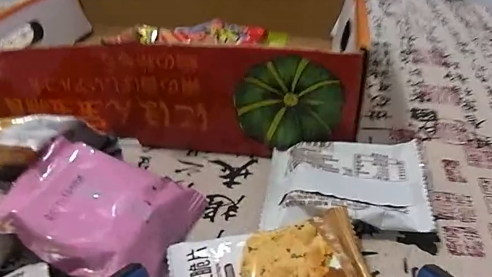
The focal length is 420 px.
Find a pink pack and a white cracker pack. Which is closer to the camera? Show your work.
Pink pack: pixel (87, 211), depth ~ 16.0 cm
White cracker pack: pixel (379, 183), depth ~ 20.6 cm
Compare the depths: 16.0 < 20.6
Answer: pink pack
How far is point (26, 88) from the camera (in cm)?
23.1
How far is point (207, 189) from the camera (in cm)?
21.9
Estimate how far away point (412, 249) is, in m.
0.19
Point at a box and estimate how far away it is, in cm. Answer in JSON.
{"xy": [37, 58], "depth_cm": 21.6}
